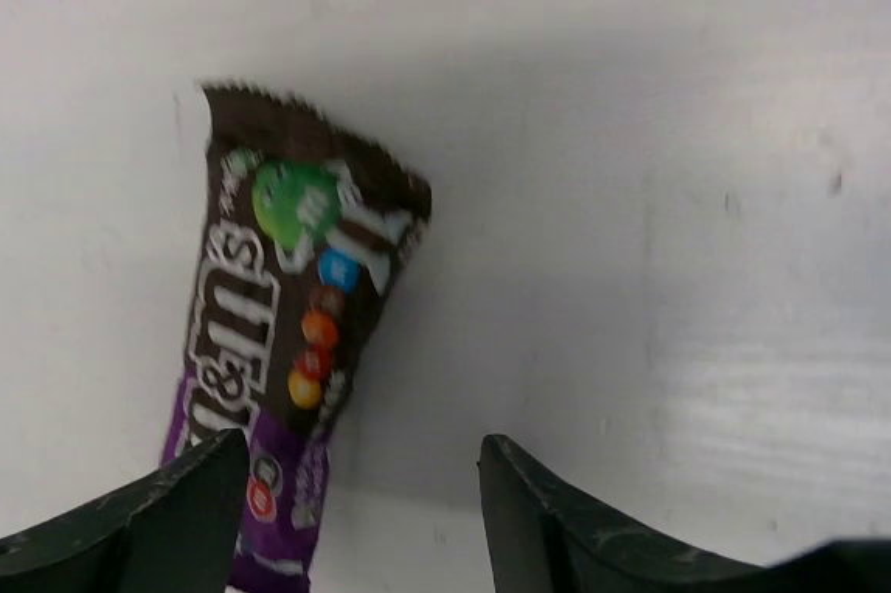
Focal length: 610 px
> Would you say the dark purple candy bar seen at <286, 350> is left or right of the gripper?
left
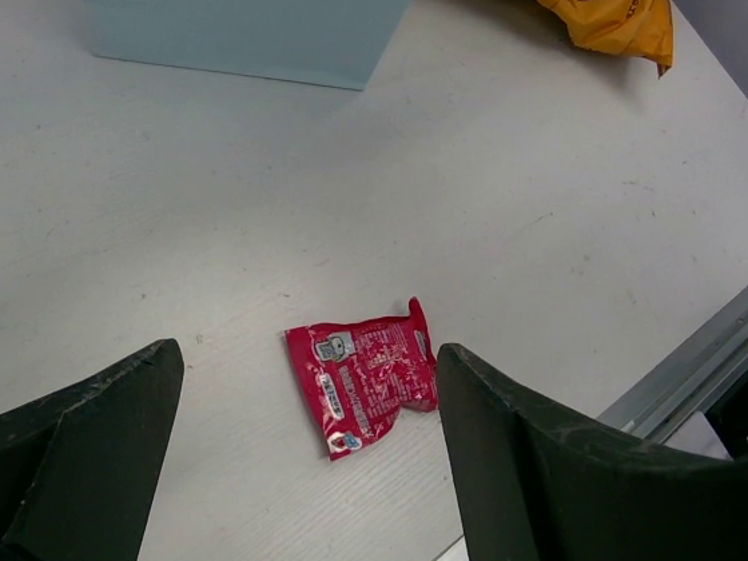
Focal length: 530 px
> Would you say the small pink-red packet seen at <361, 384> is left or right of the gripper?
right
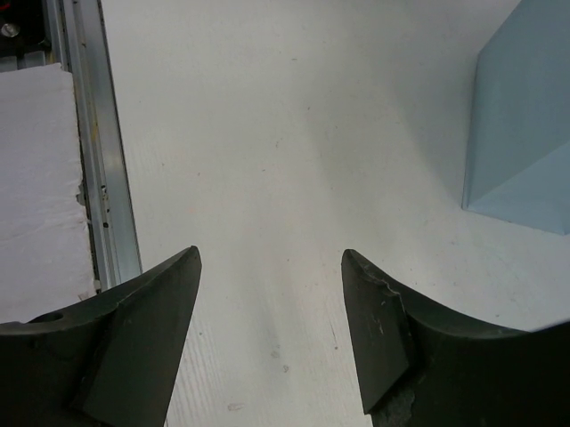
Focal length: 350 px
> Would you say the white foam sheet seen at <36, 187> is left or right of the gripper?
left
